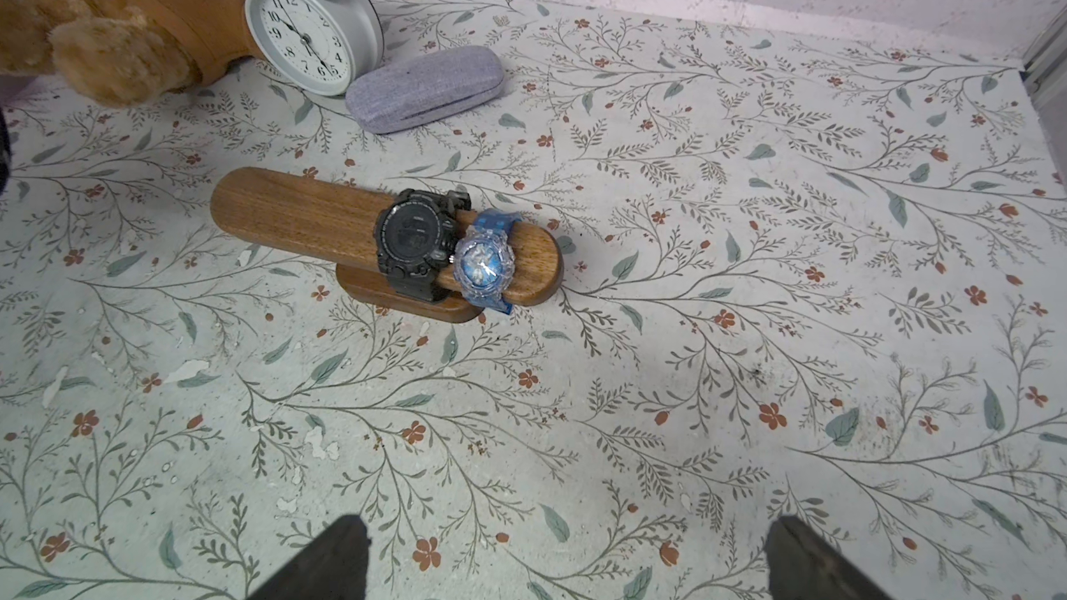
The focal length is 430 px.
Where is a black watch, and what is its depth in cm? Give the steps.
Location: (415, 228)
Edge pixels: (403, 294), (429, 192)
Apparent size = sqrt((429 - 403)^2 + (294 - 192)^2) = 105 px
Physical size ≈ 6.5 cm
Distance = focal length * physical size / apparent size = 430 * 6.5 / 105 = 26.6 cm
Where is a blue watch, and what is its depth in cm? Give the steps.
Location: (482, 260)
Edge pixels: (454, 257), (514, 263)
Apparent size = sqrt((514 - 454)^2 + (263 - 257)^2) = 60 px
Physical size ≈ 3.7 cm
Distance = focal length * physical size / apparent size = 430 * 3.7 / 60 = 26.5 cm
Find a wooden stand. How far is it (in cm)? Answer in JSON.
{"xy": [287, 212], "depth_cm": 29.9}
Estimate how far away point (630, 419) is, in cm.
31.1
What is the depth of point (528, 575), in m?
0.269
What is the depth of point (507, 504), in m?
0.288
